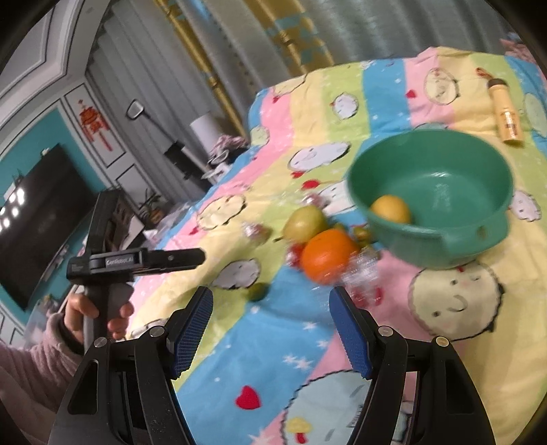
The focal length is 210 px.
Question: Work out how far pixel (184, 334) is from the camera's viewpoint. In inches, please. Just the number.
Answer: 2.9

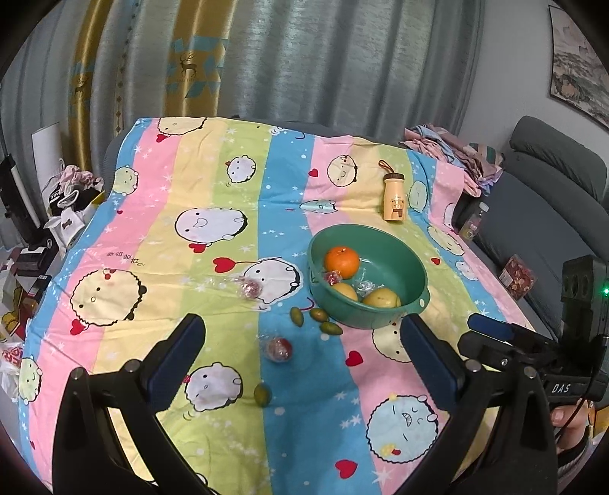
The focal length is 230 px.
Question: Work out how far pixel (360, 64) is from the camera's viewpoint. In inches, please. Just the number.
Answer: 32.0

